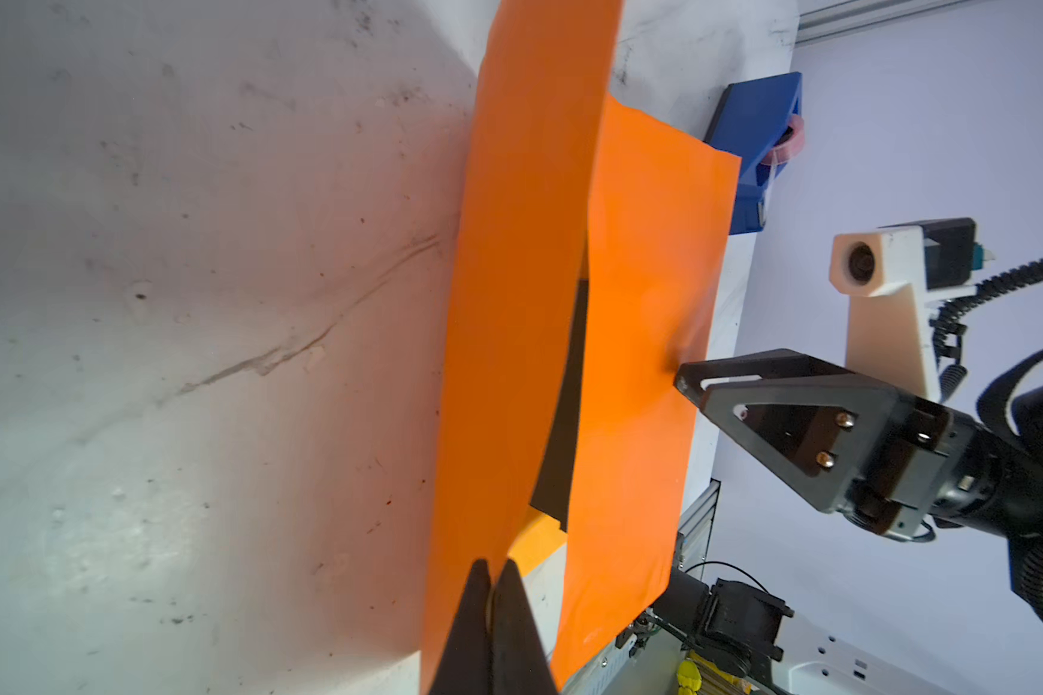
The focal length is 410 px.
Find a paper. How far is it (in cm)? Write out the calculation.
Position in the image: (641, 349)
Edges: (591, 658), (671, 128)
Size in pixels = √((671 - 591)² + (658 - 128)²) = 536 px
True size ≈ 27.7 cm
Distance from the camera = focal length × true size / size in pixels = 410 × 27.7 / 536 = 21.2 cm
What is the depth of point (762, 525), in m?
0.735
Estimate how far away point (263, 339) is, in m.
0.145
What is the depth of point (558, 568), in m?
0.344
